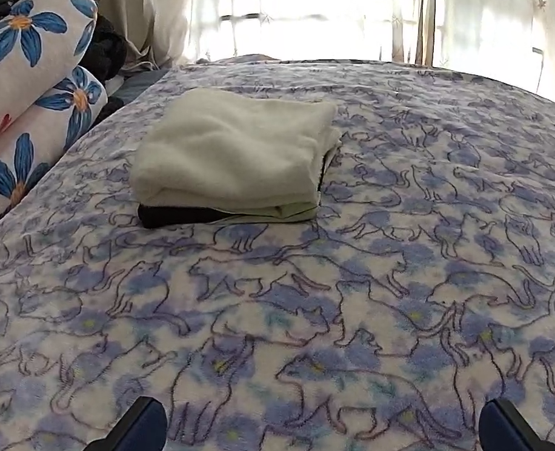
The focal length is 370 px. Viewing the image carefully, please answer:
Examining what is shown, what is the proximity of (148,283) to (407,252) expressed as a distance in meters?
0.319

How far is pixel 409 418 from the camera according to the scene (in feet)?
0.866

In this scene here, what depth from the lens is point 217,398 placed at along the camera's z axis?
295 mm

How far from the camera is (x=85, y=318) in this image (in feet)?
1.250

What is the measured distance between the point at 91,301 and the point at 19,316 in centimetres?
11.5

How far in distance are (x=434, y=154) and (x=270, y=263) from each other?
418mm

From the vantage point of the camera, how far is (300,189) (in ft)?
1.568

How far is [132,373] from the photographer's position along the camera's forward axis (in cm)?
32.1

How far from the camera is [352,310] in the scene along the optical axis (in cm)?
37.3

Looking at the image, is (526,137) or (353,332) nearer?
(353,332)

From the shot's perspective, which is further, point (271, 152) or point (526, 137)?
point (526, 137)

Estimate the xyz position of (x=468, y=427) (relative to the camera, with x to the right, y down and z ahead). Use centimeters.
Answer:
(16.0, 16.4, 24.8)

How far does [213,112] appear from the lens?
0.603 meters

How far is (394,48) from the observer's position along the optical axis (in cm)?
128.8

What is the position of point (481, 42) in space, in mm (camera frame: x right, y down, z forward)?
(741, -751, 1157)

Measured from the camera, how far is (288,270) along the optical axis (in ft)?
1.413

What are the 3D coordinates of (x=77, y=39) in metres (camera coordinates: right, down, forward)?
(-0.499, -0.482, 0.747)

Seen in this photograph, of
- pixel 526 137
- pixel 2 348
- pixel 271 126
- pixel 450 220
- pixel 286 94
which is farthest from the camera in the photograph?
pixel 286 94

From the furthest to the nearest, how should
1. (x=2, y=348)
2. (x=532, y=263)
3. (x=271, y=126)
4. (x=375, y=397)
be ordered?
(x=271, y=126)
(x=532, y=263)
(x=2, y=348)
(x=375, y=397)

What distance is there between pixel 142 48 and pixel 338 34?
0.762 metres

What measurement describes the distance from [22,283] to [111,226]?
164mm

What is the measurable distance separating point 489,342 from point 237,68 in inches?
46.32

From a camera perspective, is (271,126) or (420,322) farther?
(271,126)
